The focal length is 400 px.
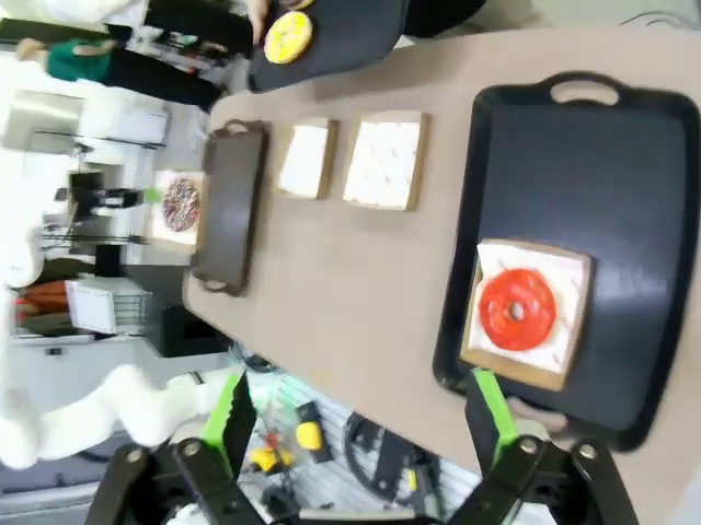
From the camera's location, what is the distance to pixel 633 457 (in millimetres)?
336

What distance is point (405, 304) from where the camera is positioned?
56.5 cm

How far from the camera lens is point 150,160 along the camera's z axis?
12.613ft

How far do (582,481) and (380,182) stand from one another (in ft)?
1.82

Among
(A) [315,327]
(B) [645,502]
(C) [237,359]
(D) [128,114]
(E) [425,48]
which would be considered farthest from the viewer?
(D) [128,114]

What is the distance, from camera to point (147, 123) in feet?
11.74

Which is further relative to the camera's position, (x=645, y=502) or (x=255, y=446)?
(x=255, y=446)

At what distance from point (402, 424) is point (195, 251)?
43.0 cm

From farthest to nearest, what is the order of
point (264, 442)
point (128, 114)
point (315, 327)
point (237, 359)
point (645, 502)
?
point (128, 114) > point (237, 359) > point (264, 442) > point (315, 327) > point (645, 502)

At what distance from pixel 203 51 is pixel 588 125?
3.11 m

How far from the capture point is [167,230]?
0.65 m

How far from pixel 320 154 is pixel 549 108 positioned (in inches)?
15.79

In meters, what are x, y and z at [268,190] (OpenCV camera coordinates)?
(-0.171, -0.165, 0.802)

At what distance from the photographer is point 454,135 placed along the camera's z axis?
511mm

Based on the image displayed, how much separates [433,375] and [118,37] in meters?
3.25

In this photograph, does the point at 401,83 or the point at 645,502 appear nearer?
the point at 645,502

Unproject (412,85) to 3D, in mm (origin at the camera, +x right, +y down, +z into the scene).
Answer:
(93, -282, 557)

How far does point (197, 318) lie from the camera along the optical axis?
5.566 feet

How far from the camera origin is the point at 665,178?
0.32 meters

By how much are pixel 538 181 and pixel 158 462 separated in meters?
0.46

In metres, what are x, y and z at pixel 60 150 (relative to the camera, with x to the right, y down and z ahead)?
(-2.907, -1.202, 3.091)

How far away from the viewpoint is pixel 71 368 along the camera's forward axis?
3.43 m

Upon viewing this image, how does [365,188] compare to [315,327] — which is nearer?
[365,188]
